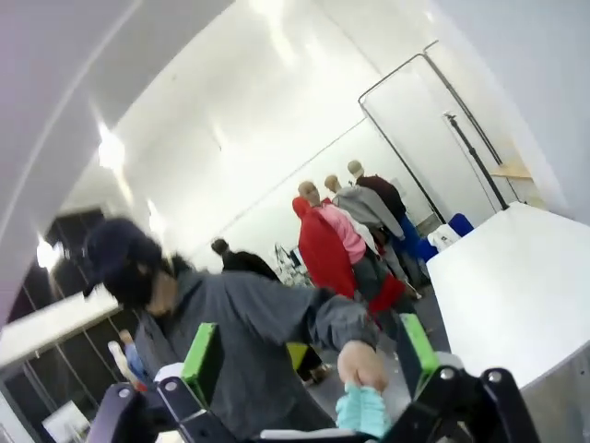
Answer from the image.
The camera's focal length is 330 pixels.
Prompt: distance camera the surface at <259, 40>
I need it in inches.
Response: 193.9

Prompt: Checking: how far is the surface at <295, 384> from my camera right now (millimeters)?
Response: 788

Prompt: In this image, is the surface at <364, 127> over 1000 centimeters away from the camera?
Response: No.

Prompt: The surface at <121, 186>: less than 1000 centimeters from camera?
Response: Yes.

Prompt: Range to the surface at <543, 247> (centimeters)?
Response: 87.2

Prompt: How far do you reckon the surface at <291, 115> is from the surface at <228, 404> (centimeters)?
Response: 500.1

